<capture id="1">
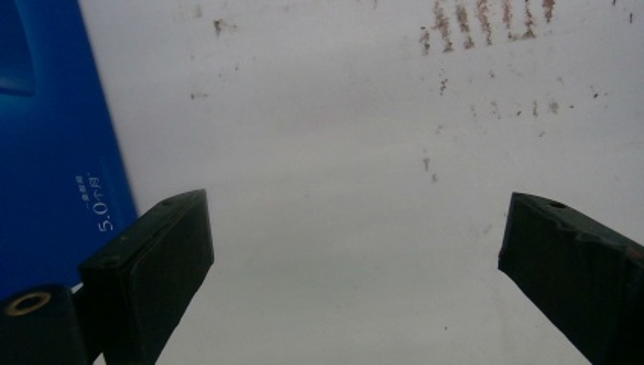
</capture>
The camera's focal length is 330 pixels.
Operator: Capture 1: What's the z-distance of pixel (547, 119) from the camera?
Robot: 18.6 cm
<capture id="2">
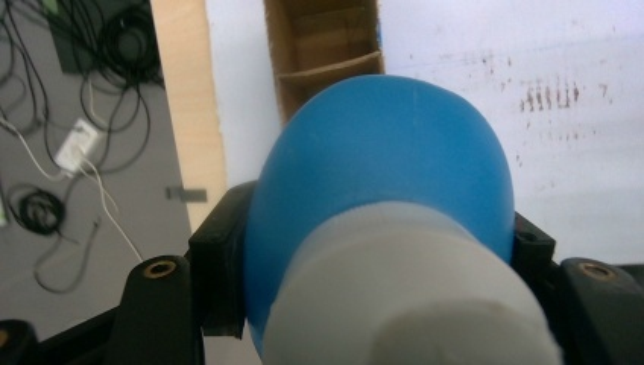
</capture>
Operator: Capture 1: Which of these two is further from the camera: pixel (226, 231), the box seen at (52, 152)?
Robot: pixel (226, 231)
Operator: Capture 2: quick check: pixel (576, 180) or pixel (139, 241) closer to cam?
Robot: pixel (576, 180)
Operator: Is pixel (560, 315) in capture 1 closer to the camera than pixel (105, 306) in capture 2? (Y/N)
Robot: Y
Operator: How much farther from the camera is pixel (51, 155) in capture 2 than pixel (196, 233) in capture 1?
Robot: 117.8 cm
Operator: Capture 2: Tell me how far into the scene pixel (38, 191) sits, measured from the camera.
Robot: 129.7 cm
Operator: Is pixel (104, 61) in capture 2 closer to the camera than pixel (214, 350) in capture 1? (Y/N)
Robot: N
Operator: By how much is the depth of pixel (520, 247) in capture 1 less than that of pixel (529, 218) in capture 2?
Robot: 37.5 cm
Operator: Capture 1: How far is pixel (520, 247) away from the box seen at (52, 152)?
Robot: 19.6 cm
